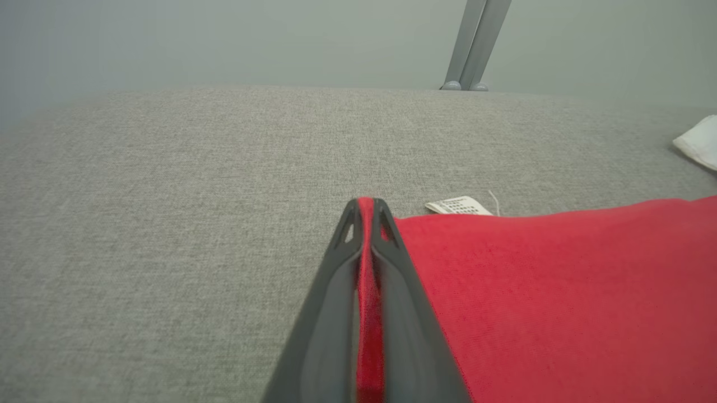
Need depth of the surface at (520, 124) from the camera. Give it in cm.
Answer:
21.1 cm
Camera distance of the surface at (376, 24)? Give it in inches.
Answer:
17.8 in
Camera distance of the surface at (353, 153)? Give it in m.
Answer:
0.175 m
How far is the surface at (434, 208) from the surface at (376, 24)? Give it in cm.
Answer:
42.4 cm
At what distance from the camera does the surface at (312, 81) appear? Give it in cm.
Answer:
51.4 cm
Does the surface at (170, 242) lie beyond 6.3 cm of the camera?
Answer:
yes
